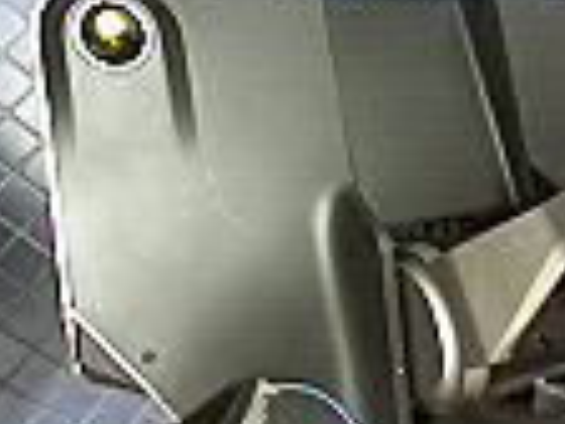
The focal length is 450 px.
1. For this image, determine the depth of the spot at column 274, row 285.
349 mm
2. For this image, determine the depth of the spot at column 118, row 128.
338 mm
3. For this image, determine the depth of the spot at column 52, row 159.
325 mm
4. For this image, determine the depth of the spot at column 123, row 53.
337 mm
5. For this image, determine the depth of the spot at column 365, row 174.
416 mm
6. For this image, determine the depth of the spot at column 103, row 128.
335 mm
